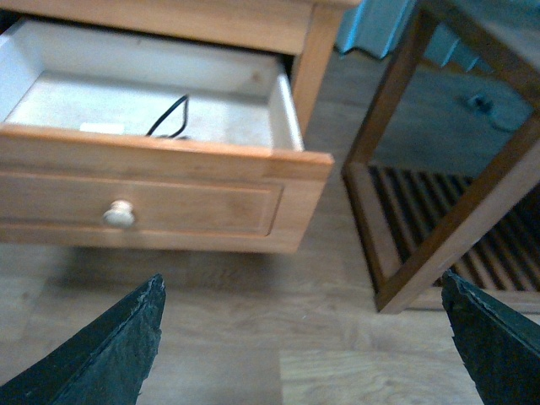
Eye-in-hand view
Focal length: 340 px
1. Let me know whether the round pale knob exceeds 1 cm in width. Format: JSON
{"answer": true}
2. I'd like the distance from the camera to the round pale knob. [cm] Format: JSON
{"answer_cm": 28.8}
